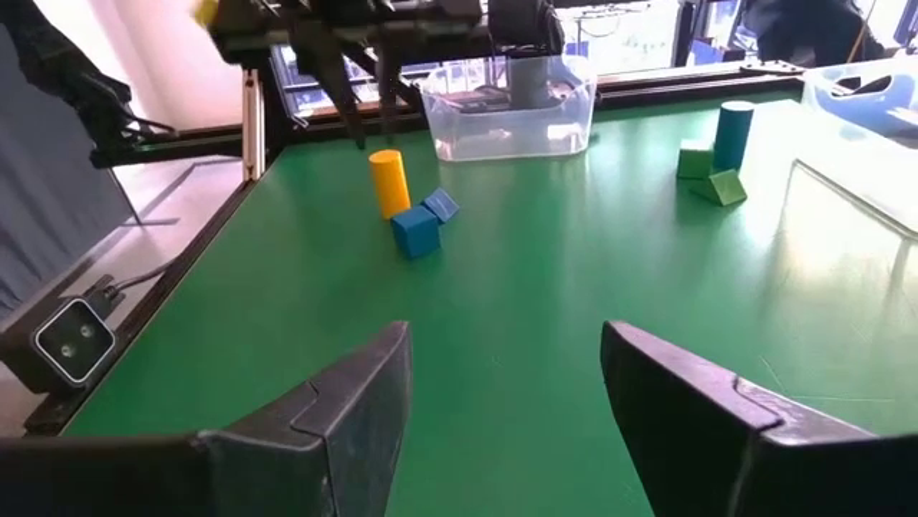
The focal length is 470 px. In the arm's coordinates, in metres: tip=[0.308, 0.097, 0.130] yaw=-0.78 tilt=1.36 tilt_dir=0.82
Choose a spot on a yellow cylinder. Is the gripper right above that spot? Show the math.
Yellow cylinder: at (389, 183)
Going straight down, the gripper lands: below the image
Error right in the image: about -0.098 m
Error up in the image: about 0.324 m
Image right, in the arm's axes = (cos(yaw), sin(yaw)) = (cos(-0.78), sin(-0.78)) = (0.711, -0.703)
Image up, in the arm's axes = (-sin(yaw), cos(yaw)) = (0.703, 0.711)
Move = error right * image right + error up * image up = -0.098 * (0.711, -0.703) + 0.324 * (0.703, 0.711) = (0.158, 0.299) m
Goal = tip + move = (0.308, 0.097) + (0.158, 0.299) = (0.466, 0.396) m
Length of the move = sqrt(0.158^2 + 0.299^2) = 0.338 m
Lined up (within 0.02 m)? 0.338 >= 0.02, so no
